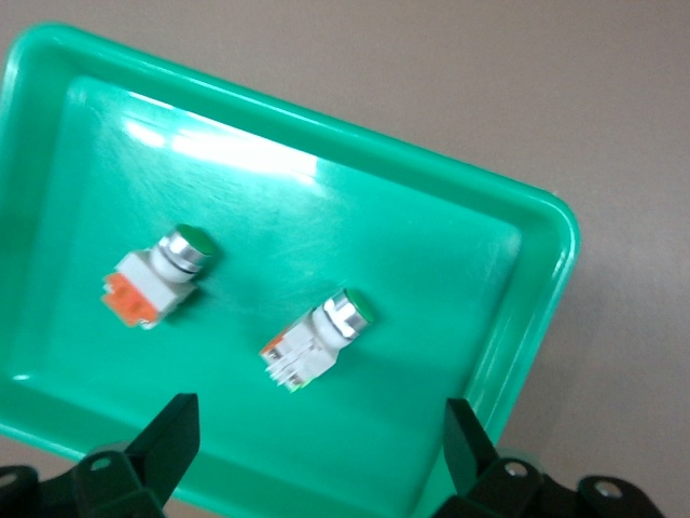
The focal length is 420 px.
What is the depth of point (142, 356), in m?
0.279
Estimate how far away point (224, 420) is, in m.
0.282
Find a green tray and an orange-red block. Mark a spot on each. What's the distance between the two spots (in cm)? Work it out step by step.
Green tray: at (453, 248), depth ~ 25.6 cm
Orange-red block: at (155, 278), depth ~ 23.9 cm
Difference across the image ~ 17.6 cm
Depth difference = 25.6 - 23.9 = 1.7 cm
Distance = sqrt(difference across the image**2 + depth difference**2) = sqrt(17.6**2 + 1.7**2) = 17.7 cm
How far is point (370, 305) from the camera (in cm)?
26.5
